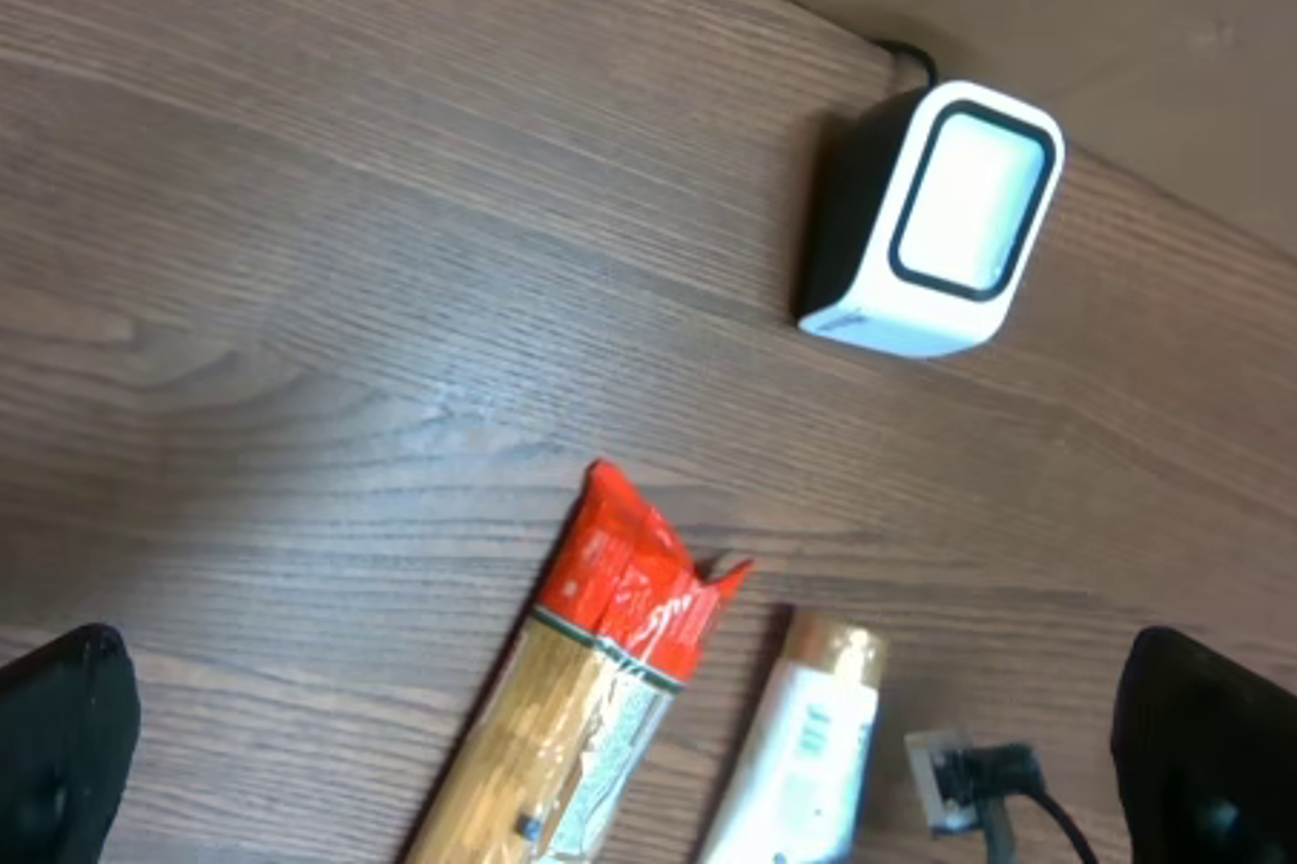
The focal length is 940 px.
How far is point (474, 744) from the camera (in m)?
0.40
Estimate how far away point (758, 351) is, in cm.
47.5
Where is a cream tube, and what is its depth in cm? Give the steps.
Location: (793, 790)
Edge pixels: (751, 734), (861, 776)
Size in pixels = sqrt((861 - 751)^2 + (776 - 734)^2) = 118 px
Real size: about 5.7 cm
Distance = focal length * real size / size in pixels = 940 * 5.7 / 118 = 45.4 cm
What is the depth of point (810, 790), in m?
0.43
